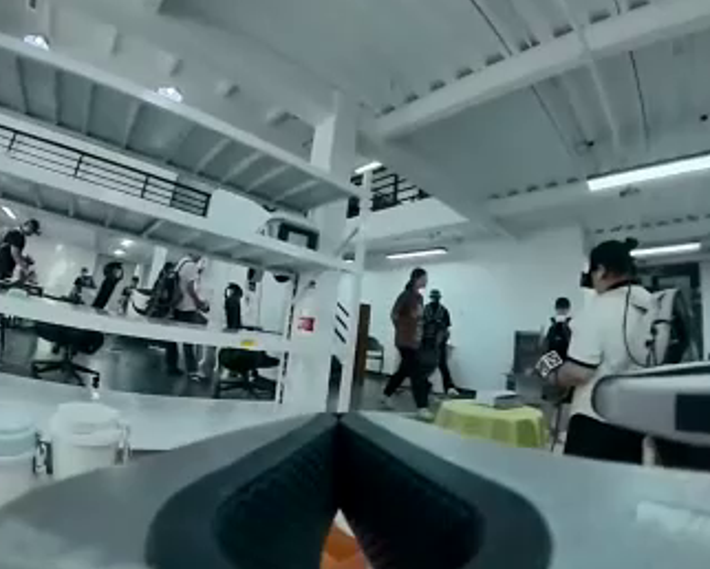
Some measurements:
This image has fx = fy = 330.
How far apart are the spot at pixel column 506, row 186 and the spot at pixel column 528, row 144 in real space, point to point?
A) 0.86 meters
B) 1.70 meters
A
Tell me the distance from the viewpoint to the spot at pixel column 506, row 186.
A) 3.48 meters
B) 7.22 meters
A
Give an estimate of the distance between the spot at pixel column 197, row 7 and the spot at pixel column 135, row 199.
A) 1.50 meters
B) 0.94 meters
A
